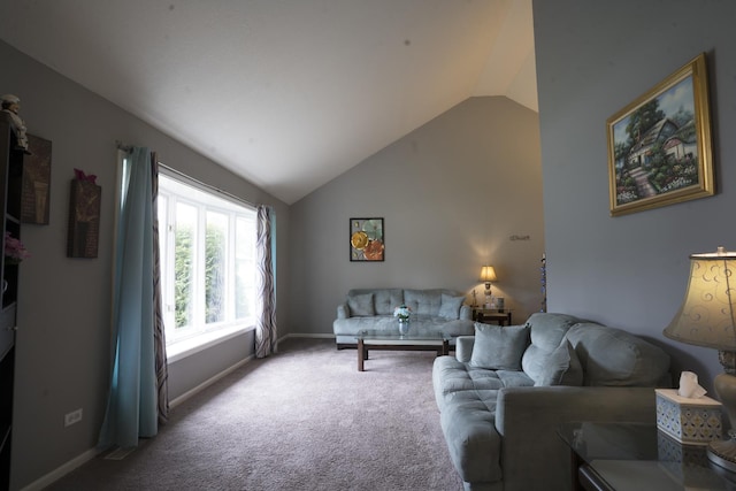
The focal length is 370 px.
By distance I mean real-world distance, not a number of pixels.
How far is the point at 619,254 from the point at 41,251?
11.2 feet

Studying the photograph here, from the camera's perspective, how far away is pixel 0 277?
121 cm

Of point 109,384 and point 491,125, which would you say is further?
point 491,125

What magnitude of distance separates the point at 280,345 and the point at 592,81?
5090 millimetres

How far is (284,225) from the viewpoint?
6.34 m

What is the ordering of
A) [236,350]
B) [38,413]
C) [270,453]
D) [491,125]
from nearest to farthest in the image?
[38,413], [270,453], [236,350], [491,125]

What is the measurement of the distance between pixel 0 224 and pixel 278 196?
15.7 ft

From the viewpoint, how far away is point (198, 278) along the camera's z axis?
166 inches

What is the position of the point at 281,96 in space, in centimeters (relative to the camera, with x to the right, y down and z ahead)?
(-79, -137, 339)

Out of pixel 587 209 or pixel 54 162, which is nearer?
pixel 54 162

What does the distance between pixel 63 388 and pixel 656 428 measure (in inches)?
118

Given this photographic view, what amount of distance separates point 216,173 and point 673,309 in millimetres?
4041

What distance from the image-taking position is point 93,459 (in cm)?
236

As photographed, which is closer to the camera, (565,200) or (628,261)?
(628,261)

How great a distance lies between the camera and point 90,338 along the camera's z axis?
7.80ft

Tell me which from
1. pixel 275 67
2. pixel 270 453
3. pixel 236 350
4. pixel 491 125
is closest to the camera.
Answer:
pixel 270 453

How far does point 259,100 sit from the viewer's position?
331 centimetres

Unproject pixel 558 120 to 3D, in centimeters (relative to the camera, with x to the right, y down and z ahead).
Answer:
(161, -106, 313)

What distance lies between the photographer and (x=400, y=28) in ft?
10.8

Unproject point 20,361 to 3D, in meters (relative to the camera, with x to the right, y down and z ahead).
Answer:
(-1.80, 0.60, 1.91)

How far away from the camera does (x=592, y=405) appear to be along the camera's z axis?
1.77 meters

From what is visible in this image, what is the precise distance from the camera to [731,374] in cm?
115

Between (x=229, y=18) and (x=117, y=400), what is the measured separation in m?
2.63
